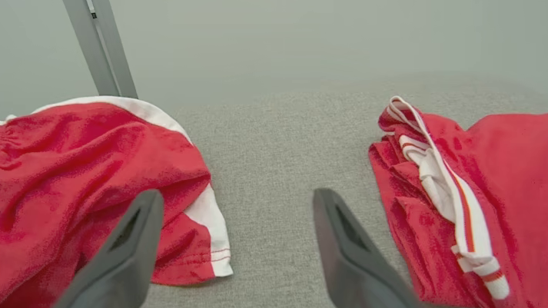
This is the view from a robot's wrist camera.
closest to cam between the point at (537, 62) and the shorts near (37, 187)? Format: JSON
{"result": "shorts near (37, 187)"}
How far off is the point at (282, 279) from whoever took this picture (millimeters)? Format: JSON
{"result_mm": 225}
What is the distance between the camera and the point at (204, 137) (millimeters)? Format: JSON
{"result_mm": 370}
